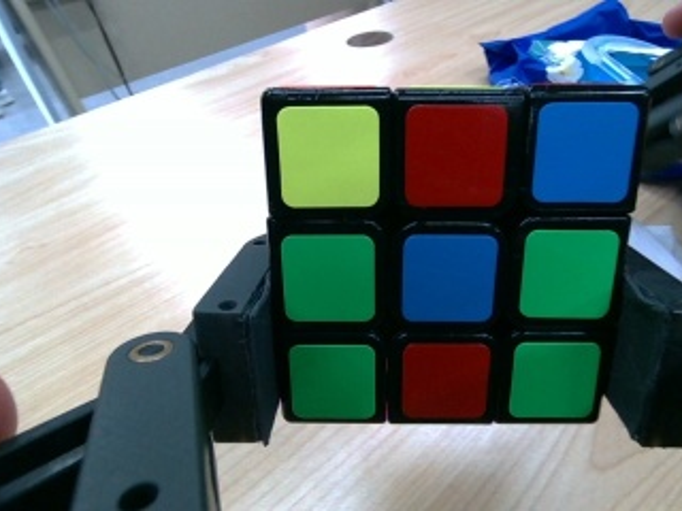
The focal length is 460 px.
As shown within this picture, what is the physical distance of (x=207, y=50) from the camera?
151.6 centimetres

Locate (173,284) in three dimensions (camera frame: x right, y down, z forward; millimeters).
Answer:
(-83, 14, 240)

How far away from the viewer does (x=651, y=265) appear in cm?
8.3

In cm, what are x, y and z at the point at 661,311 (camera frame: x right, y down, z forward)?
(5.0, 0.9, 6.8)

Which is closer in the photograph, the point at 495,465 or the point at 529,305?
the point at 529,305

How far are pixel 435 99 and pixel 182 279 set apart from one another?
0.197 metres

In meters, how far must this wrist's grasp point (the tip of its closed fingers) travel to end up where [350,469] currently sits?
0.085

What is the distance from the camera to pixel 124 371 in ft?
0.224

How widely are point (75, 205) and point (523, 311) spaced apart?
0.312m

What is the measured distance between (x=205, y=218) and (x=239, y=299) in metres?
0.213

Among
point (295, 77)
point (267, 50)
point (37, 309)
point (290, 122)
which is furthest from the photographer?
point (267, 50)

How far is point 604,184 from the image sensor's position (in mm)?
74

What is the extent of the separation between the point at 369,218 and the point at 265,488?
11.7cm

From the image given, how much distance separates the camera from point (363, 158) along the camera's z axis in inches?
3.03

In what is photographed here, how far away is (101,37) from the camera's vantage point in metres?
1.345

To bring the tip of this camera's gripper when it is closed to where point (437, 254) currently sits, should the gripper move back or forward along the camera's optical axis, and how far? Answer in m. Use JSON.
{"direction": "back", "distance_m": 0.031}

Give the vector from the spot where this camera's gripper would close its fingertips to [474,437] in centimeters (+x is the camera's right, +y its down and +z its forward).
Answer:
(2.6, 6.1, 4.5)

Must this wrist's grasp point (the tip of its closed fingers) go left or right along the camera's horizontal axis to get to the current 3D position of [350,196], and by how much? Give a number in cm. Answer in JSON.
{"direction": "left", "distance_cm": 1.8}

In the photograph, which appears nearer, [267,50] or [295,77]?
[295,77]

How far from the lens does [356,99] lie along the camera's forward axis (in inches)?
2.94

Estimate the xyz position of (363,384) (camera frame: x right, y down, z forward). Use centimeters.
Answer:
(0.4, 2.4, 8.7)

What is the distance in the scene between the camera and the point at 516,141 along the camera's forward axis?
0.241 feet

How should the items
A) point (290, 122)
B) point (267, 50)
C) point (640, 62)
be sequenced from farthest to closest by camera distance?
point (267, 50) > point (640, 62) > point (290, 122)

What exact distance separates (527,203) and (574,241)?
0.42 inches

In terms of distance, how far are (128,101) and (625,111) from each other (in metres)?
0.458

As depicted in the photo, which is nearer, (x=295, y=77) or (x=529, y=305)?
(x=529, y=305)

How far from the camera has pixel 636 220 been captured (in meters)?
0.217
